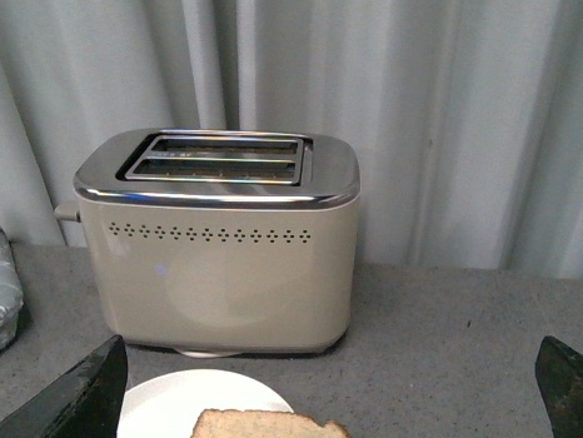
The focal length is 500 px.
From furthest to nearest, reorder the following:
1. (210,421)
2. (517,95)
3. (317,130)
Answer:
(317,130), (517,95), (210,421)

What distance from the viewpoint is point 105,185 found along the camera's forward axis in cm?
40.7

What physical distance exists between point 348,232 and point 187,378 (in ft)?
0.650

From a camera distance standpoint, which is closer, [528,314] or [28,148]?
[528,314]

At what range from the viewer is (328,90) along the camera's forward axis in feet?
1.935

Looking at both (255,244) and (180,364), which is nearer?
(255,244)

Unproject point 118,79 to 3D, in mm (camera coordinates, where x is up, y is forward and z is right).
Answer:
(153, 545, -190)

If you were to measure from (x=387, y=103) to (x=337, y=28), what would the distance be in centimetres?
9.8

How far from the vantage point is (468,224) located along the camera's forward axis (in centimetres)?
62.7

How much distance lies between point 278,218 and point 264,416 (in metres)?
0.161

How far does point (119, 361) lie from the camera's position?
0.093m

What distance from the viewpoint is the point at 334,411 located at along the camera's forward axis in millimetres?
434

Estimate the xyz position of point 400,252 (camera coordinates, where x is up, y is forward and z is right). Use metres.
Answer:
(-0.045, 0.675, 0.147)

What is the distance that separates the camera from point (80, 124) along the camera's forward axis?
606 mm

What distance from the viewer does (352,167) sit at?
44.6 cm

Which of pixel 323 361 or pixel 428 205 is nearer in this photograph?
pixel 323 361

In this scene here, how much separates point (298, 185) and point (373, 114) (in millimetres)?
201

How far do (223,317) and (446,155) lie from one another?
0.342 meters

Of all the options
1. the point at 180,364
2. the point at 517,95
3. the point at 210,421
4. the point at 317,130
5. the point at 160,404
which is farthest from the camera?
the point at 317,130

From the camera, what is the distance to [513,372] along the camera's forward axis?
477 mm

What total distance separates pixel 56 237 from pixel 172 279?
323mm

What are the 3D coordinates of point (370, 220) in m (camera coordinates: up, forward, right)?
(-0.003, 0.638, 0.101)

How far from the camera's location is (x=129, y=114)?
56.6 cm
